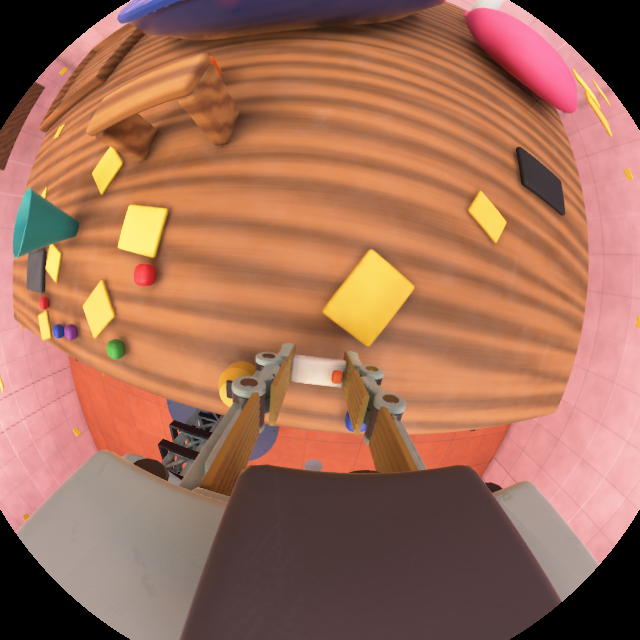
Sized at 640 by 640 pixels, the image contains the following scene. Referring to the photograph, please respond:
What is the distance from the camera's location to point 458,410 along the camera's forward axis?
0.855 feet

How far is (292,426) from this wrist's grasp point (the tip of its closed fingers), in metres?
0.11

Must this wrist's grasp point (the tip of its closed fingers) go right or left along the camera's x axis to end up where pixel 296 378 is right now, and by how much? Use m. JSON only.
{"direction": "left", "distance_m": 0.020}

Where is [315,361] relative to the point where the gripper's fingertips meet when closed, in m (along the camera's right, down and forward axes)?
(-0.002, -0.011, -0.004)

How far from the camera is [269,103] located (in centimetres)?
18.9

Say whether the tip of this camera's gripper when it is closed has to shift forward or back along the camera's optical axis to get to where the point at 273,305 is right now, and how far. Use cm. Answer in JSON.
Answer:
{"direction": "forward", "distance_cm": 3.5}

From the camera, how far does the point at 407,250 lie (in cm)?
22.5

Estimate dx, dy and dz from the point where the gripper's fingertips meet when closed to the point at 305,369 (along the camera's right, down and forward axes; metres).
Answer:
(-0.011, -0.003, -0.003)

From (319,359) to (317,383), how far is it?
0.92 inches

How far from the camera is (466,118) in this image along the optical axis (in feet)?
0.61

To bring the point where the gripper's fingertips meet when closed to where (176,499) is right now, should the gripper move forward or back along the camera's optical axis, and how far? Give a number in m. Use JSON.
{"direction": "back", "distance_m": 0.174}

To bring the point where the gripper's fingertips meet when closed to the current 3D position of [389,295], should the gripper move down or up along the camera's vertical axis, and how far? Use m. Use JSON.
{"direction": "up", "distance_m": 0.073}

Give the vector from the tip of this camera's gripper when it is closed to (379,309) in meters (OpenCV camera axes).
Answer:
(0.064, -0.058, 0.028)

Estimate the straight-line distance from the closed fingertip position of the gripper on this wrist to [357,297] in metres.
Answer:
0.09

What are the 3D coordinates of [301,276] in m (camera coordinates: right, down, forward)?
(-0.019, -0.045, 0.230)

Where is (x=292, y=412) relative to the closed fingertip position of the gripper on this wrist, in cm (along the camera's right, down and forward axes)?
(-3.2, 6.6, 5.8)

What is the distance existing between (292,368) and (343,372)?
0.05 m

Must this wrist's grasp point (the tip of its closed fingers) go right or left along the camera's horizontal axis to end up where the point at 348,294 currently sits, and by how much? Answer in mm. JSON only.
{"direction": "right", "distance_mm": 30}

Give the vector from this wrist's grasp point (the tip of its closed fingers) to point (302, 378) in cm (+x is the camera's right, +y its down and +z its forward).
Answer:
(-1.4, 0.6, -0.2)

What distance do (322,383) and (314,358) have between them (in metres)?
0.03
